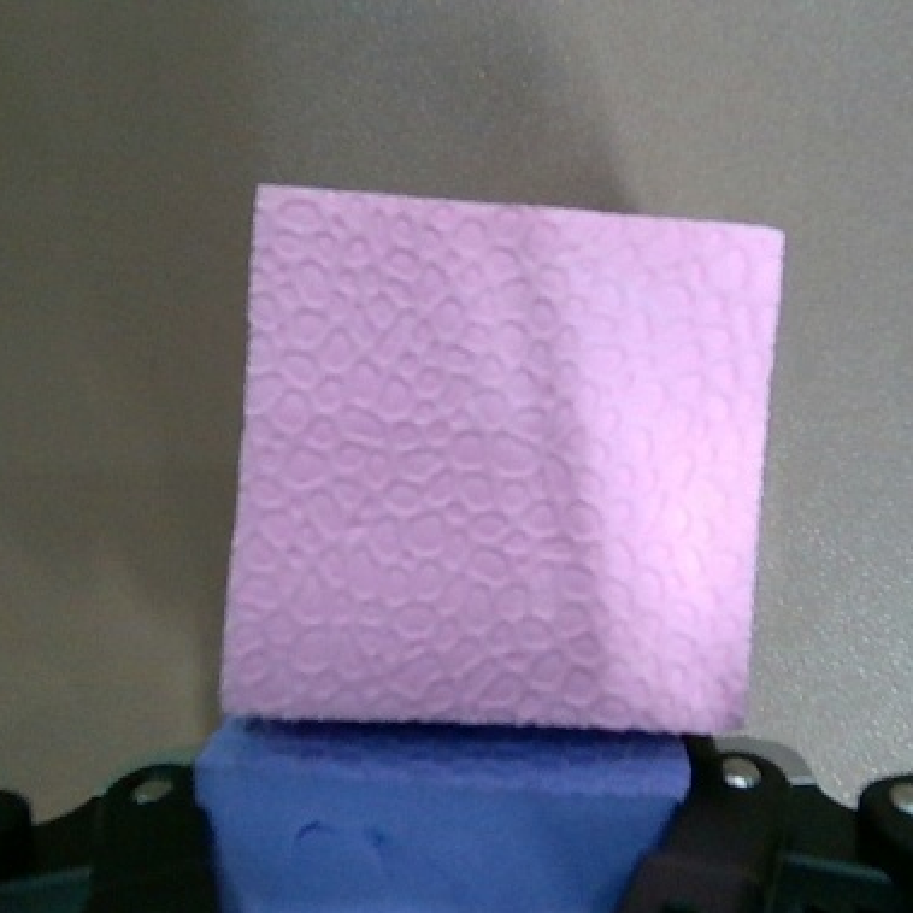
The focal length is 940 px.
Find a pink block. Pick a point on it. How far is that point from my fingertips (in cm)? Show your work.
Where the fingertips would meet: pixel (476, 687), depth ≈ 16.4 cm
Pink block: pixel (509, 403), depth ≈ 10.1 cm
Forward = object depth - fingertip depth = 10.1 - 16.4 = -6.3 cm
Right of the fingertips ≈ 0.8 cm
Down from the fingertips ≈ -5.4 cm
Distance = √(forward² + right² + down²) = √((-6.3)² + 0.8² + (-5.4)²) = 8.3 cm
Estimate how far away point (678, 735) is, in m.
0.112
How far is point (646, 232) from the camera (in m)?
0.102
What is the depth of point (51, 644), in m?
0.177
